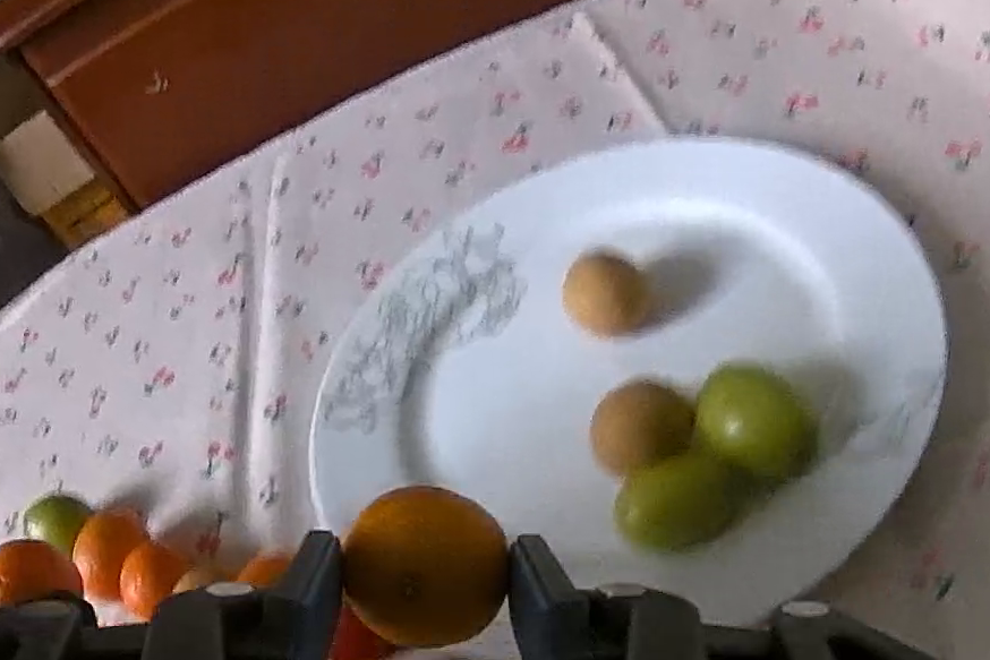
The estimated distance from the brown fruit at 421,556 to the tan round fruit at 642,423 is 9.5 centimetres.
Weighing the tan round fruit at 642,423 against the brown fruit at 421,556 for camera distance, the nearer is the brown fruit.
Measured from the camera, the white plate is 28.3 centimetres away.
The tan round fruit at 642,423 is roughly 2.8 centimetres across.
